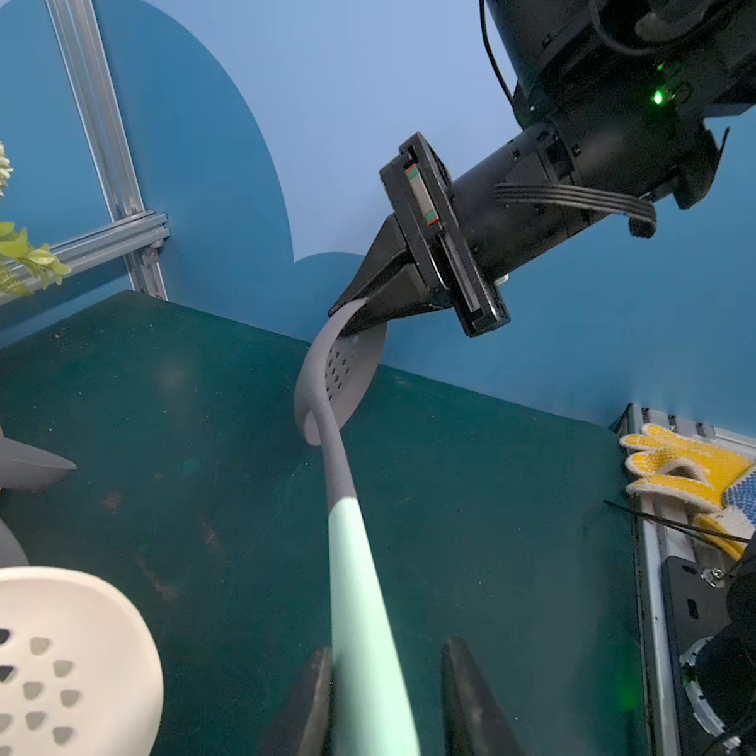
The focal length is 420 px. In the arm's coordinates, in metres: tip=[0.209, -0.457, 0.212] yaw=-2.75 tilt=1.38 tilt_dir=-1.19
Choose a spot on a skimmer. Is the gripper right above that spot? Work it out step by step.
Skimmer: pixel (348, 530)
Spot straight below the gripper: (385, 651)
Error right in the image ≈ -0.010 m
Error up in the image ≈ 0.027 m
Image right, in the arm's axes = (cos(yaw), sin(yaw)) = (cos(-2.75), sin(-2.75)) = (-0.924, -0.382)
Image up, in the arm's axes = (-sin(yaw), cos(yaw)) = (0.382, -0.924)
Move = error right × image right + error up × image up = -0.010 × (-0.924, -0.382) + 0.027 × (0.382, -0.924) = (0.020, -0.021) m
Goal = tip + move = (0.209, -0.457) + (0.020, -0.021) = (0.229, -0.478) m
Length of the move = √(0.020² + (-0.021)²) = 0.029 m
Lined up (within 0.02 m)? 0.029 ≥ 0.02, so no
